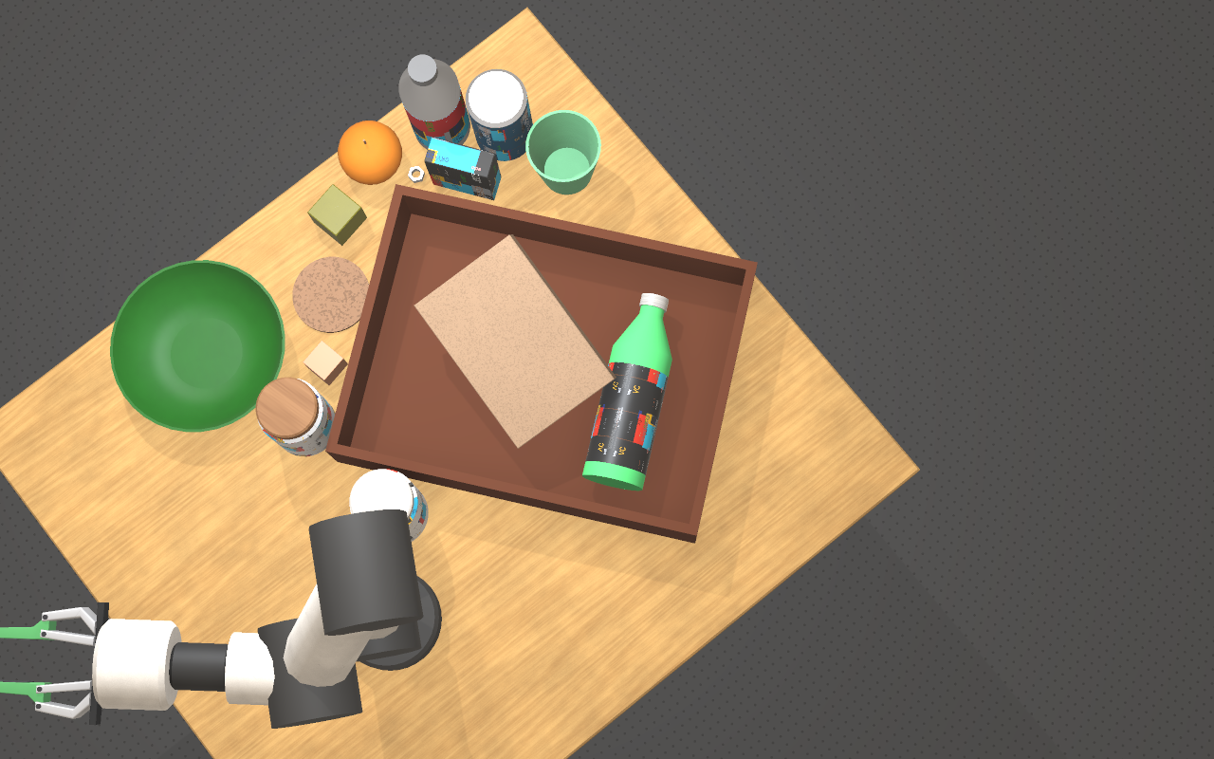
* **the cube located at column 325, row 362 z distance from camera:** 2.0m
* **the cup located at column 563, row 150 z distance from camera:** 2.1m
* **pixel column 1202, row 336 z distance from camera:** 2.7m
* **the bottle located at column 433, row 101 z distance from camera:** 1.9m
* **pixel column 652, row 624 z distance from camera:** 2.0m
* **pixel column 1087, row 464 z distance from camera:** 2.7m
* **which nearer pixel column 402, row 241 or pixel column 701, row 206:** pixel column 402, row 241
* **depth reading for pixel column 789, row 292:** 2.7m
